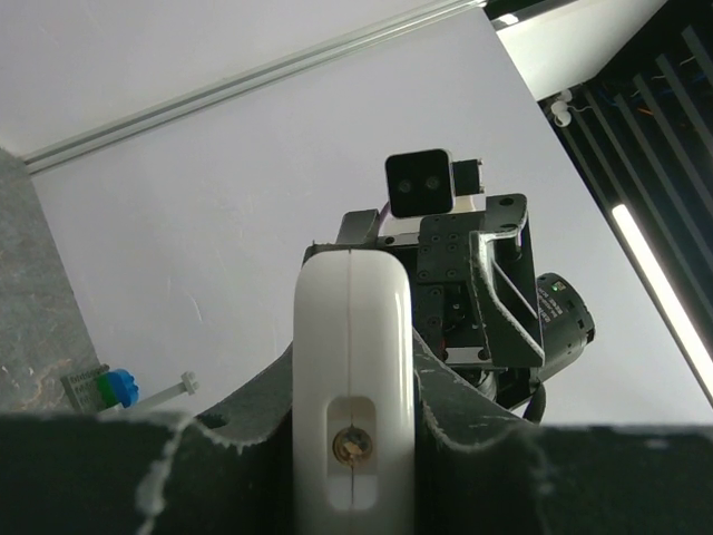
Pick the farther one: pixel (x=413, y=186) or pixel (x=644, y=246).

pixel (x=644, y=246)

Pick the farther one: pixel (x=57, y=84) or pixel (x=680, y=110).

pixel (x=680, y=110)

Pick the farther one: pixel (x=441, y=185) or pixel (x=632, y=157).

pixel (x=632, y=157)

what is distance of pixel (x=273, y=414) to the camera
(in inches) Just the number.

3.2

